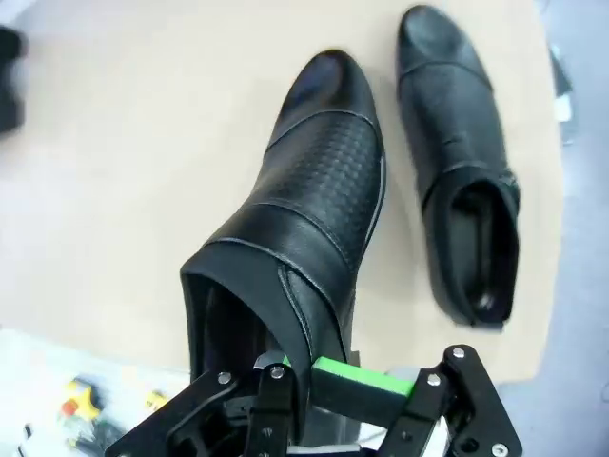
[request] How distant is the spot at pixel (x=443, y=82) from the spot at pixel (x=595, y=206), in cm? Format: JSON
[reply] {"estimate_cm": 96.2}
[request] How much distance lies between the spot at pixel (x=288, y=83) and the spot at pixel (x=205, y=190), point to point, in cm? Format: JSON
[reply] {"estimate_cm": 13.7}
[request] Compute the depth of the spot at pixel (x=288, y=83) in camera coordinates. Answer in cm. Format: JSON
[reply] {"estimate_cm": 30.4}
